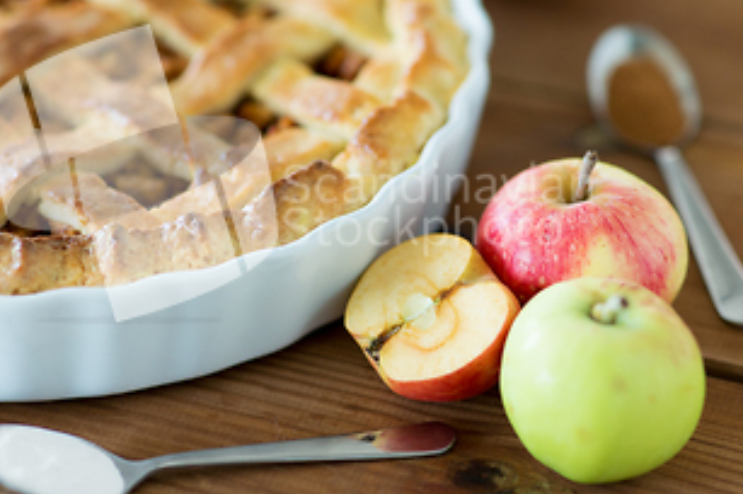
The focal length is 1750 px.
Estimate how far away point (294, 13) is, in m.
0.633
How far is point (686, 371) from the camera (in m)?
0.480
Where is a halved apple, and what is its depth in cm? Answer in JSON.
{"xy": [432, 318], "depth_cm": 52.3}
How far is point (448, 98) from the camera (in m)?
0.588
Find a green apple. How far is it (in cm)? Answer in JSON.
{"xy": [601, 378], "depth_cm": 47.3}
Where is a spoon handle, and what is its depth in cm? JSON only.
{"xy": [323, 449], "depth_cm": 50.5}
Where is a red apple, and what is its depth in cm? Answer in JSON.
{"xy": [582, 228], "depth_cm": 52.2}
